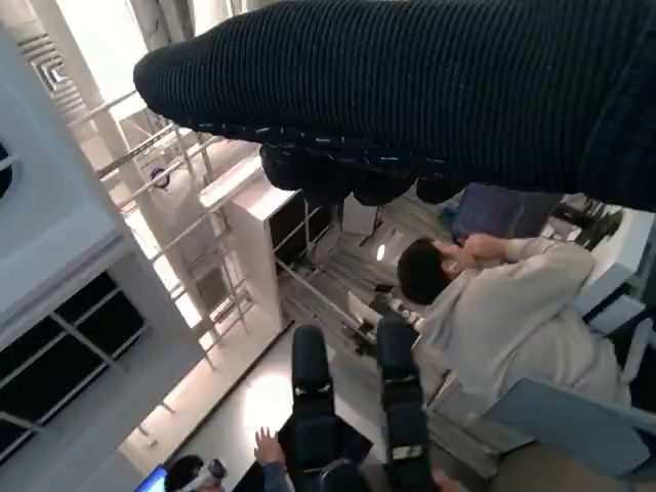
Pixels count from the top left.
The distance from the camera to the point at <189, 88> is 3.3in.
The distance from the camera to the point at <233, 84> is 3.2in.
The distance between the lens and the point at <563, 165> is 2.5in.
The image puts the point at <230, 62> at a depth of 3.1in.
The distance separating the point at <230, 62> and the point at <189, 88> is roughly 0.4in.
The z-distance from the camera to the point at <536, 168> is 2.6in.
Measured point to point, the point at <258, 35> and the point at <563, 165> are 2.3in apart.
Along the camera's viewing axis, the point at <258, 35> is 3.1in out.
